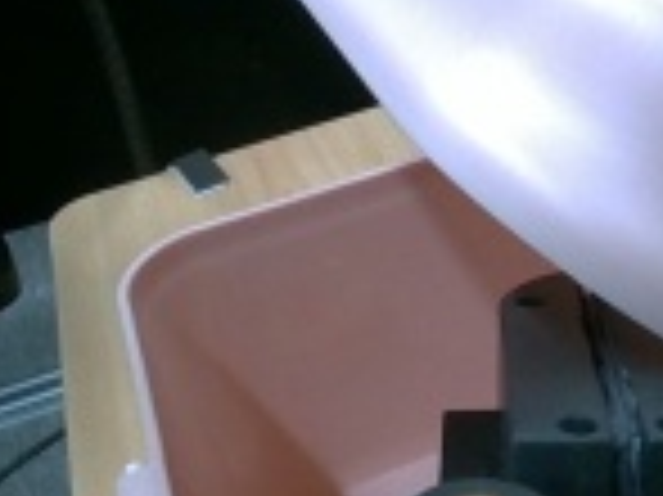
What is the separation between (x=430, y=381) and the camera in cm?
35.3

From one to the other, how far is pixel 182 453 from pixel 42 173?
84.1 cm

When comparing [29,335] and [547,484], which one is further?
[29,335]

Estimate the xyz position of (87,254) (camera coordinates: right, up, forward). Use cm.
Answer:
(-12.9, -0.4, 56.4)

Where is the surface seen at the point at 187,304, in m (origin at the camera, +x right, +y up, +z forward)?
(-0.042, -0.017, 0.308)

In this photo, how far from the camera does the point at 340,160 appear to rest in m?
0.594

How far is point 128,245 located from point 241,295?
260 mm

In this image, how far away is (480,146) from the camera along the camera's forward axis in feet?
0.276

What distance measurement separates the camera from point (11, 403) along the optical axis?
1430 millimetres

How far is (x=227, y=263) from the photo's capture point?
0.307m

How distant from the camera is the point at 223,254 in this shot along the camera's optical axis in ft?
0.999

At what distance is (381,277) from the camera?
1.066 ft

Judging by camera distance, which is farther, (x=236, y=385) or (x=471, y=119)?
(x=236, y=385)

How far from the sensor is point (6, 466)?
4.370ft

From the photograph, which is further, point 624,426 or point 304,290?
point 304,290

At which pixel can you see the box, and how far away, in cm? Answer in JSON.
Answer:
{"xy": [223, 353], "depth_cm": 32.1}

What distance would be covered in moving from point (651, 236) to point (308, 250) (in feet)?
0.776

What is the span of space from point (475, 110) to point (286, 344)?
9.79 inches
